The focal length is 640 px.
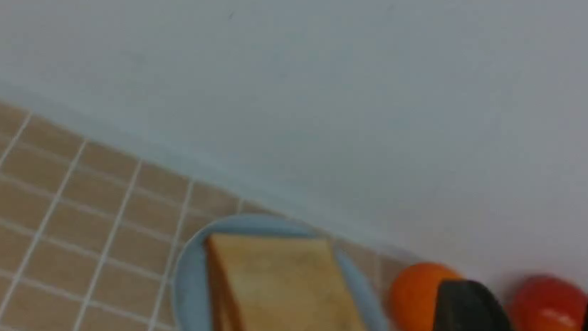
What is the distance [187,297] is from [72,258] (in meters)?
0.09

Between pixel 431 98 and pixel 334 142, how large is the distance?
0.09 m

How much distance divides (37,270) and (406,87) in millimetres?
304

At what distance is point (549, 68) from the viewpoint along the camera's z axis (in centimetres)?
48.5

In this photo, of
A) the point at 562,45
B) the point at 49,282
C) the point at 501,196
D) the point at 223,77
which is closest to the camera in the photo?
the point at 49,282

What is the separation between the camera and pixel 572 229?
1.964ft

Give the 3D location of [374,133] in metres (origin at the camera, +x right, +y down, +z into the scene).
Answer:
(0.068, -0.027, 0.545)

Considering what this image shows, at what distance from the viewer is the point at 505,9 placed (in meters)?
0.46

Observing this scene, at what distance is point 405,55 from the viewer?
1.607ft

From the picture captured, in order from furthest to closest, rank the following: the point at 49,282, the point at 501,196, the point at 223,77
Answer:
the point at 501,196 > the point at 223,77 > the point at 49,282

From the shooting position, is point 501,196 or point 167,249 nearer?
point 167,249

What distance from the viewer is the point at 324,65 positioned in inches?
19.80

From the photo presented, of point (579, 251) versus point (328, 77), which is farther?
point (579, 251)

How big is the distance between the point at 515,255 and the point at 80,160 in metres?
0.42

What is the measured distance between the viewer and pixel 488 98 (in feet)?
1.67

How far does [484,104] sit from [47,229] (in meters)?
0.35

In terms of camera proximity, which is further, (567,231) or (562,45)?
(567,231)

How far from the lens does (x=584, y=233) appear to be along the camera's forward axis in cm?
60.2

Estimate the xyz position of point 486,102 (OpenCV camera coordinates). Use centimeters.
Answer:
(15.3, -5.0, 51.2)

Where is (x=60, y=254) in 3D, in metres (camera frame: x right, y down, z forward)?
(-0.165, 0.063, 0.453)

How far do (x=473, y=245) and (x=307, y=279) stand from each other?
0.693ft

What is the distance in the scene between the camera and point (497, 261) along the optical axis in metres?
0.64

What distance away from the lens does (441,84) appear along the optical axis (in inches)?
19.87
